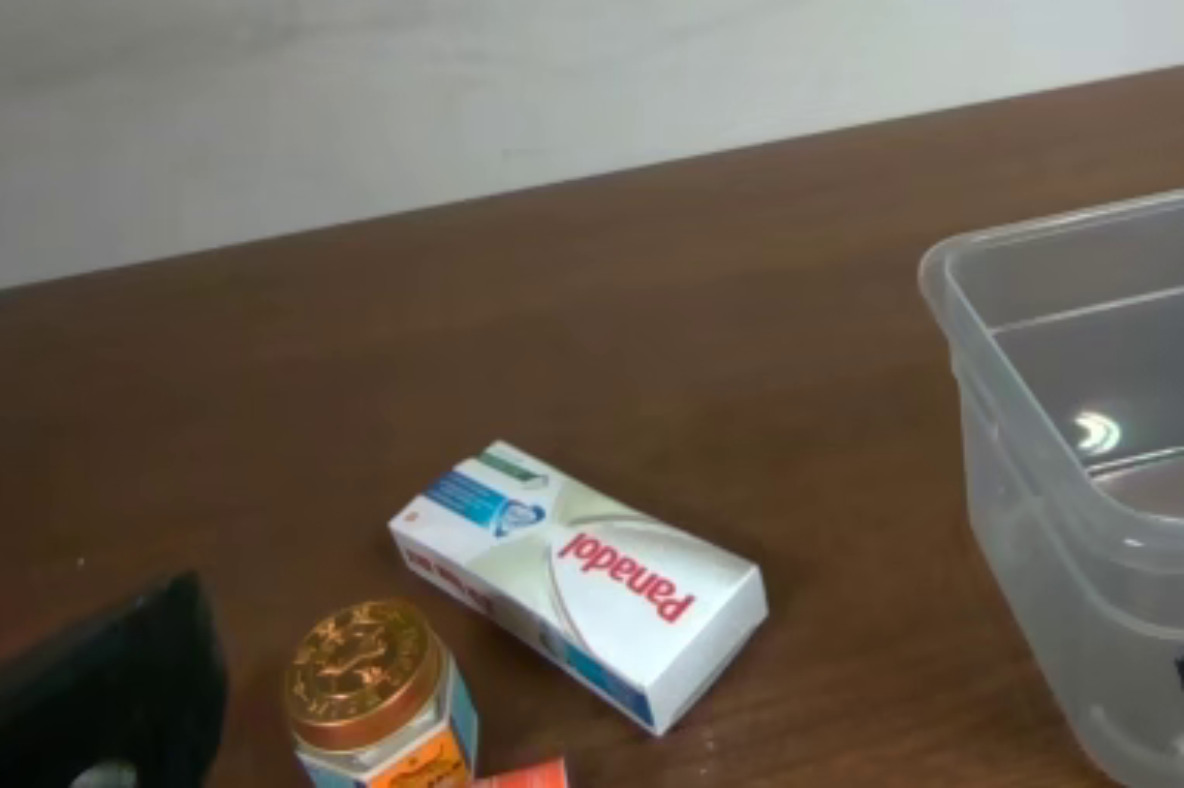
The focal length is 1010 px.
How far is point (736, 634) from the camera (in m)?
0.292
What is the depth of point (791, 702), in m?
0.285
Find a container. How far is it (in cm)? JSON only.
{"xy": [379, 699], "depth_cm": 24.1}
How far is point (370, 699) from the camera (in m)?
0.241
